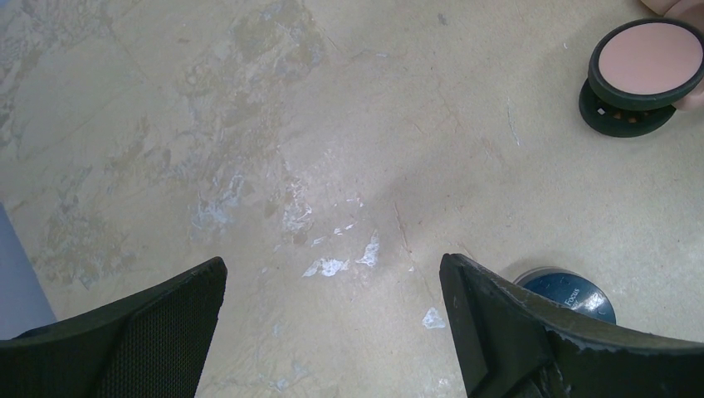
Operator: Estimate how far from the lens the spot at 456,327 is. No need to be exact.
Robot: about 13 cm
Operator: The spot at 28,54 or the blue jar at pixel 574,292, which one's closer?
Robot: the blue jar at pixel 574,292
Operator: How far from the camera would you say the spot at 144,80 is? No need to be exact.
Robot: about 35 cm
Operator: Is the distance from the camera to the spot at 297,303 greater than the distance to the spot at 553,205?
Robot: yes
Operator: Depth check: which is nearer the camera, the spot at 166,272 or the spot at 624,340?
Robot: the spot at 624,340
